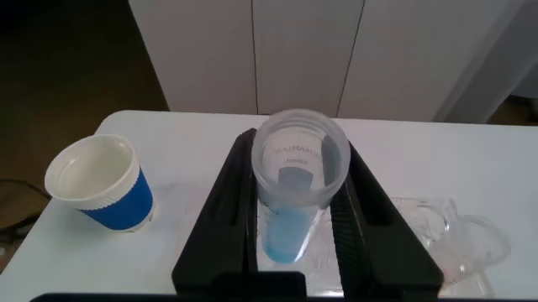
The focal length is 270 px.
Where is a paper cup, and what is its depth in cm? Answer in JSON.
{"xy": [94, 175], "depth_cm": 25.7}
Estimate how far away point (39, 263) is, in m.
0.284
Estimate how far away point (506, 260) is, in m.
0.274
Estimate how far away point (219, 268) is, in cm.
6.6
